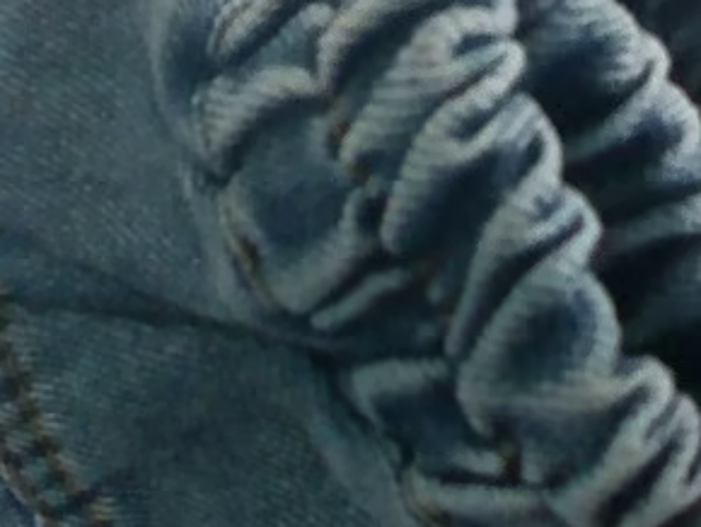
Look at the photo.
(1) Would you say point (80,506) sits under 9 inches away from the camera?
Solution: Yes
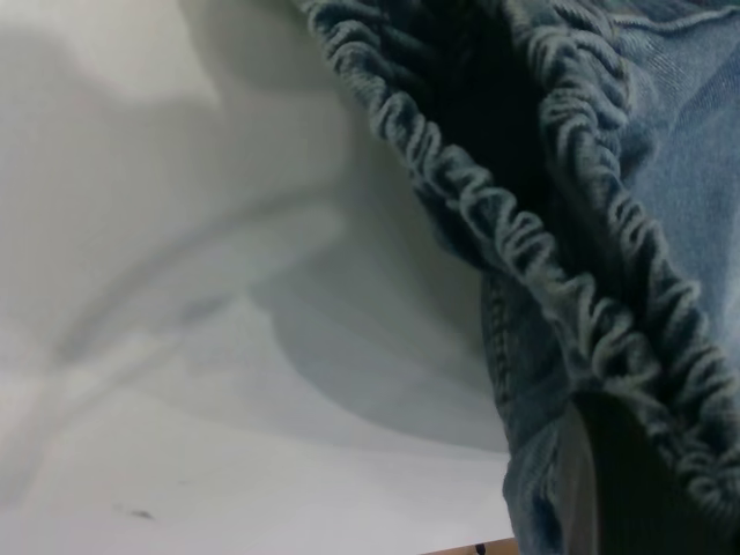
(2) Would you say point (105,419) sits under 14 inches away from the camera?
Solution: Yes
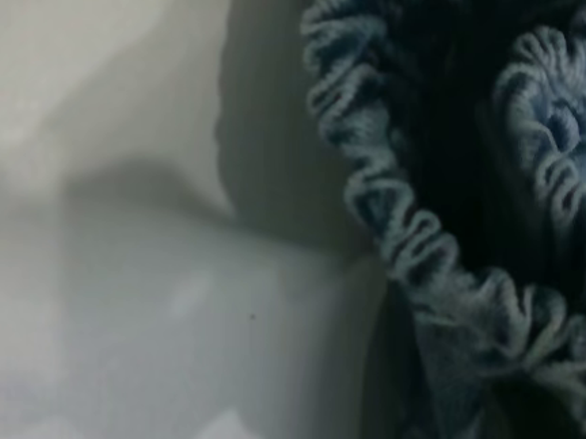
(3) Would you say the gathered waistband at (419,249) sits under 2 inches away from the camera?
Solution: No
